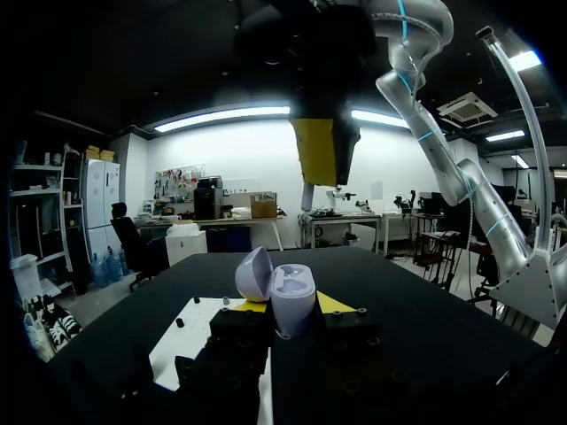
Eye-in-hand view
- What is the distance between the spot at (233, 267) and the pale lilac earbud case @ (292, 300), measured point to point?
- approx. 0.48 metres
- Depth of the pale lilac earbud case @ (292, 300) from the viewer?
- approx. 0.09 metres
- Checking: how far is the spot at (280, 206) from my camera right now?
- approx. 3.06 metres
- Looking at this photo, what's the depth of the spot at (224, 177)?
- approx. 2.97 metres
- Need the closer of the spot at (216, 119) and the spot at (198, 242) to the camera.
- the spot at (198, 242)
